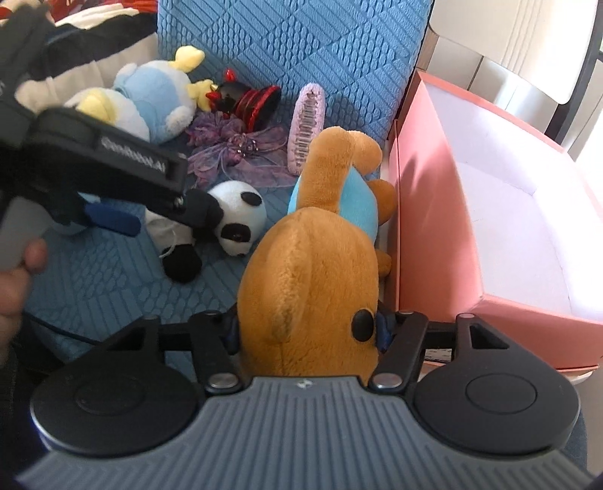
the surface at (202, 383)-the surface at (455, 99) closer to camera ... The surface at (202, 383).
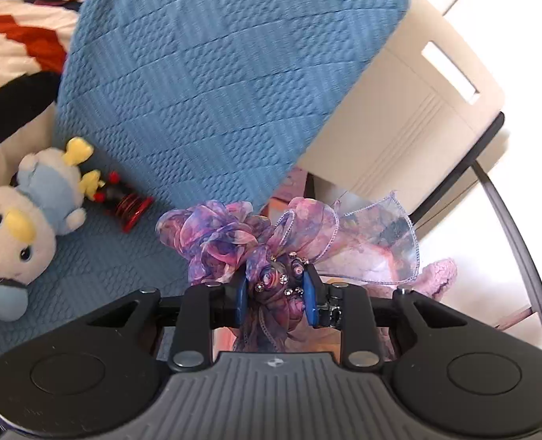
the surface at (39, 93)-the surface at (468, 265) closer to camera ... The surface at (39, 93).
